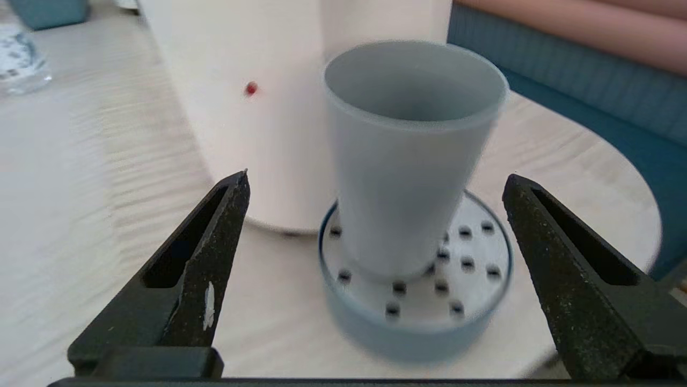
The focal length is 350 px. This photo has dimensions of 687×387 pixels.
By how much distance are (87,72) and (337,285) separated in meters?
0.616

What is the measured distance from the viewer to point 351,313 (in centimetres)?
22.0

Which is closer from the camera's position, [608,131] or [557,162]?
[557,162]

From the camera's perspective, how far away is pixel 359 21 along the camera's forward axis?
0.195m

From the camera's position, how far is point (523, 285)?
0.893ft

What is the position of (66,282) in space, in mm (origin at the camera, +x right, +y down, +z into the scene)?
(-232, 70, 290)

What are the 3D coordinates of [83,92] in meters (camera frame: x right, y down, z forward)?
(-0.409, -0.168, 0.545)

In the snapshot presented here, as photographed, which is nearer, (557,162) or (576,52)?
(557,162)

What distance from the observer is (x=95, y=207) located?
0.359 metres

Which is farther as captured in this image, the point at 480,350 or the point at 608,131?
the point at 608,131

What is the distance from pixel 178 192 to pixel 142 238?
6.4 centimetres

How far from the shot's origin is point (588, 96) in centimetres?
102.7

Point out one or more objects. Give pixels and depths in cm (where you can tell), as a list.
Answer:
- cup (410, 160)
- round drip tray (416, 301): 21.6 cm

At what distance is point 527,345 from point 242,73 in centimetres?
25.8

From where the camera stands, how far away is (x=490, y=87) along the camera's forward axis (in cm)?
17.0

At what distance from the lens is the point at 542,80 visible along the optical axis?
43.79 inches

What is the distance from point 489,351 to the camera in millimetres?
236

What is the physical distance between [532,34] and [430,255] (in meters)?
1.143
